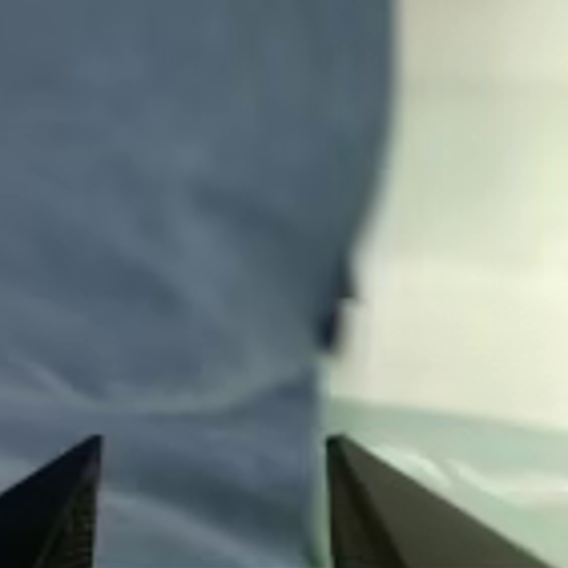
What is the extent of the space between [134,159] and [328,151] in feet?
0.155

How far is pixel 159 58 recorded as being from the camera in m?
0.197

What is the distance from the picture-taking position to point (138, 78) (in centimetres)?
20.2

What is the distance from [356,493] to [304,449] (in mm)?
83

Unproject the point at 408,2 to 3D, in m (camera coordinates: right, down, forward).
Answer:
(0.023, -0.052, 0.173)

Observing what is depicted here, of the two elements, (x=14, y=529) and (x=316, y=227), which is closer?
(x=14, y=529)

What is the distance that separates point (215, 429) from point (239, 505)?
3.0cm

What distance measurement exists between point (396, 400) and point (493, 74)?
90mm

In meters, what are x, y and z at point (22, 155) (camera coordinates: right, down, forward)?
(-0.065, -0.032, 0.224)

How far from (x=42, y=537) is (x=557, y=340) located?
0.122 m

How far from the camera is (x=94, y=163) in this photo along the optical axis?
8.62 inches

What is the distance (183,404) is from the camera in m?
0.258

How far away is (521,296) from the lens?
0.204 meters

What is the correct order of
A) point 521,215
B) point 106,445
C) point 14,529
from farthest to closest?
point 106,445, point 521,215, point 14,529

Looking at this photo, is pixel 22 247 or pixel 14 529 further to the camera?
pixel 22 247

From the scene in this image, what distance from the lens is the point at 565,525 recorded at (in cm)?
24.3

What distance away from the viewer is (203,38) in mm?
191

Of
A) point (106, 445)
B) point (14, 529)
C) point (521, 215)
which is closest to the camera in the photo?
point (14, 529)

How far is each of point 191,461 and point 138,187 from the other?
0.302 ft

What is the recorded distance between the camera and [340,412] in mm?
243

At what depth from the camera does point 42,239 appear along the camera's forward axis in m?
0.239

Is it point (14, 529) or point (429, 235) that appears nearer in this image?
point (14, 529)

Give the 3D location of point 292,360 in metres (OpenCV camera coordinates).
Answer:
(0.002, 0.020, 0.237)
